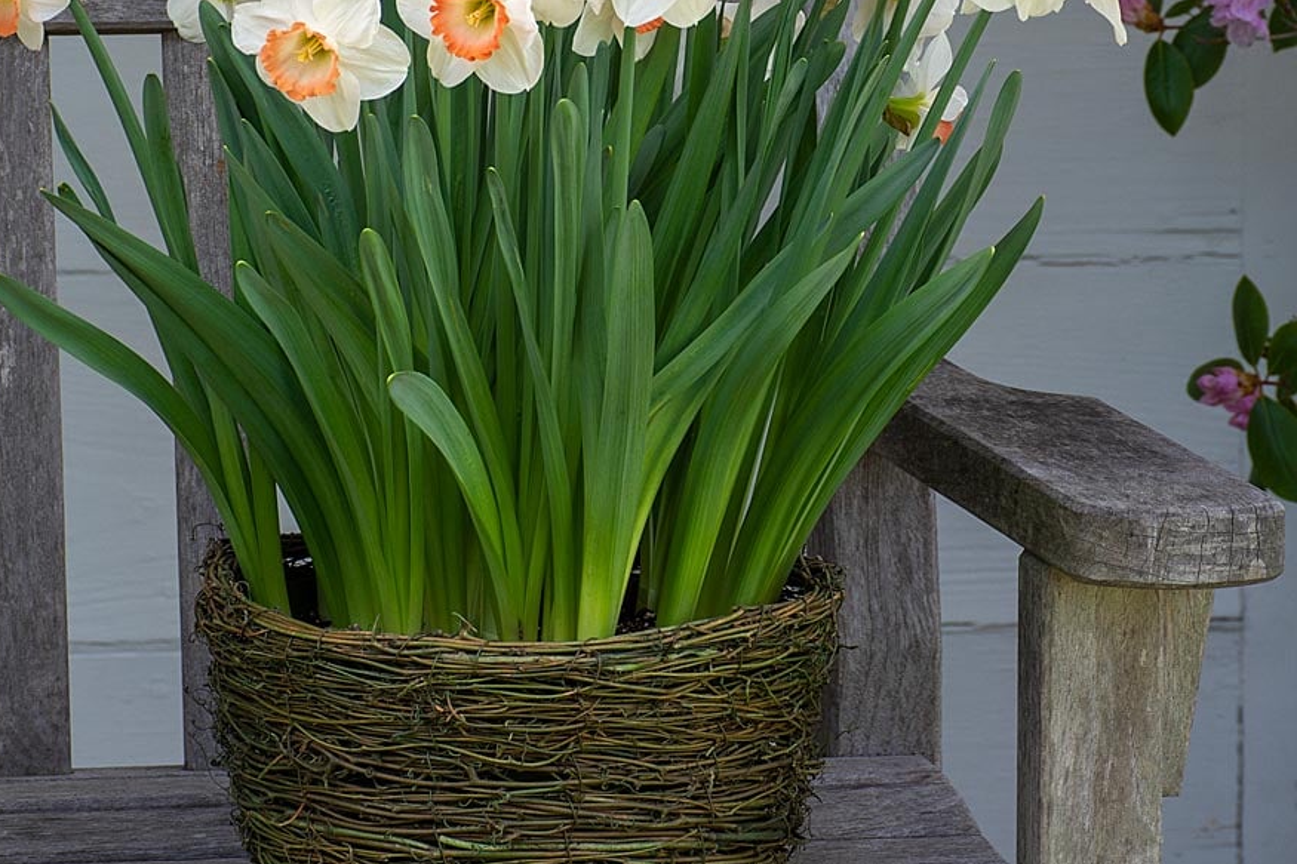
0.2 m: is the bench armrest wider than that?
No

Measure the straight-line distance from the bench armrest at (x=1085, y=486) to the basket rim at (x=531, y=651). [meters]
0.32 m

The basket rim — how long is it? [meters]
0.32 m

